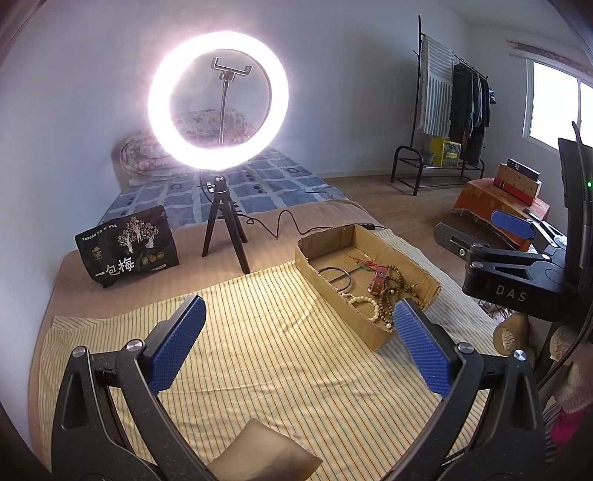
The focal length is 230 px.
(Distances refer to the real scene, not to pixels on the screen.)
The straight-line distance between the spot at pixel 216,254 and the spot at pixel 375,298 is 0.37 metres.
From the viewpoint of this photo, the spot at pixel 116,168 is 0.88 metres away.
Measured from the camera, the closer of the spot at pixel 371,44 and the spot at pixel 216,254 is the spot at pixel 216,254.
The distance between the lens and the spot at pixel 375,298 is 0.40 metres.
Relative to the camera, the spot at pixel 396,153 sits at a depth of 1.87 metres.
